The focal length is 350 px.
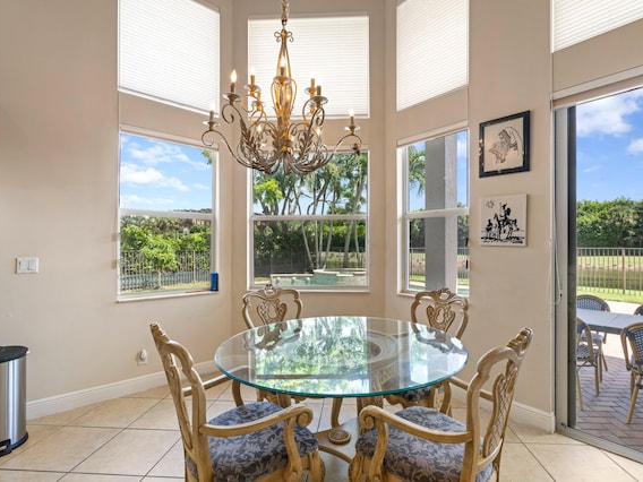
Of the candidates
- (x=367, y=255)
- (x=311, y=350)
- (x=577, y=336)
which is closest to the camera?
(x=311, y=350)

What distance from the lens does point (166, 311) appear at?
3.54 m

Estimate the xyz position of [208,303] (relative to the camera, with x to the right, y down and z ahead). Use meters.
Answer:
(-1.18, 0.66, 3.80)

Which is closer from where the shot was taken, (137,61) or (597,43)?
(597,43)

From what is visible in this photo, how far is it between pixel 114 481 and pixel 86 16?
11.7ft

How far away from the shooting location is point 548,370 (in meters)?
2.54

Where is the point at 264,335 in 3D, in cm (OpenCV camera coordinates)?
(-38, 63, 237)

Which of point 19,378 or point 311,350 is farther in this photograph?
point 19,378

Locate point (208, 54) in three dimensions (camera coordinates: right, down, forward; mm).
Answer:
(-1184, -1968, 3798)

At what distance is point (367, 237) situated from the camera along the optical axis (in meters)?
3.85

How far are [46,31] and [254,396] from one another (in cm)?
350

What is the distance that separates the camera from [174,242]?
12.1 feet

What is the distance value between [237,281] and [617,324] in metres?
3.35

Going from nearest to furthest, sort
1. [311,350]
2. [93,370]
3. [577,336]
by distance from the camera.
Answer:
[311,350]
[577,336]
[93,370]

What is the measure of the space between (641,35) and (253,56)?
133 inches

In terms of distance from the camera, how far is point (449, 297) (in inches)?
104

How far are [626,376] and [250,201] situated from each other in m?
3.57

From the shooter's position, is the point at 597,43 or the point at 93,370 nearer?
the point at 597,43

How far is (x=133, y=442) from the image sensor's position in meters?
2.49

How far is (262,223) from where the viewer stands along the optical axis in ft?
13.2

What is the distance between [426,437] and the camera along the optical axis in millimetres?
1331

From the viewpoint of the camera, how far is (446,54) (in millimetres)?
3250

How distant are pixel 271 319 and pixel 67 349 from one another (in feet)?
5.57
